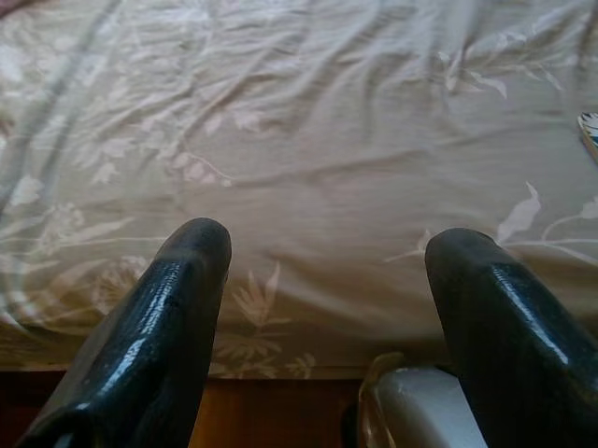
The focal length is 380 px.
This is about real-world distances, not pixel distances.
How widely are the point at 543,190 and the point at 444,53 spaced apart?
204 millimetres

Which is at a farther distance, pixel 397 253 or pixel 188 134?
pixel 188 134

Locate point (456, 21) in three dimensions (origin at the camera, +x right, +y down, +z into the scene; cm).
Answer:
(19.7, -25.0, 46.3)

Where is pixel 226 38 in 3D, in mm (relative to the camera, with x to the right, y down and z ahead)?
(-98, -251, 511)

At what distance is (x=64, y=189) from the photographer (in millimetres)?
418

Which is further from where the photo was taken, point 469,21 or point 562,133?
point 469,21

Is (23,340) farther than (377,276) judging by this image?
Yes

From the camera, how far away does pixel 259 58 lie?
0.481 metres

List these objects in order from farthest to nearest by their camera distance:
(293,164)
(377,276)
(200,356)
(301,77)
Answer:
(301,77)
(293,164)
(377,276)
(200,356)

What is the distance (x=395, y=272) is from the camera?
1.094 feet

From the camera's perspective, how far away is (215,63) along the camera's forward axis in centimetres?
48.9

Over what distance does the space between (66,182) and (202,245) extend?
41.5 centimetres

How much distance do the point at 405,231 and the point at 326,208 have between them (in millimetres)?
76

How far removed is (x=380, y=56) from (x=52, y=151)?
40.9cm

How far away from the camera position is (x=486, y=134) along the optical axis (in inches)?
14.83

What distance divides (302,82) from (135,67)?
0.235 meters

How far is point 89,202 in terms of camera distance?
1.328 ft

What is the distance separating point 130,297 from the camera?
0.065m

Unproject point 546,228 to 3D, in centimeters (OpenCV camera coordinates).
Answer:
(21.5, 0.5, 32.2)

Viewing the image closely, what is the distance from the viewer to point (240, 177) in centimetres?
39.3

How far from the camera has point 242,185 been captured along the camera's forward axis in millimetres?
389

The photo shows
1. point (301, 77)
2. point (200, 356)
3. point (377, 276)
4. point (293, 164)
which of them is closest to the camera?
point (200, 356)

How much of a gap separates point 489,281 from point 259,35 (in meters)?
0.515
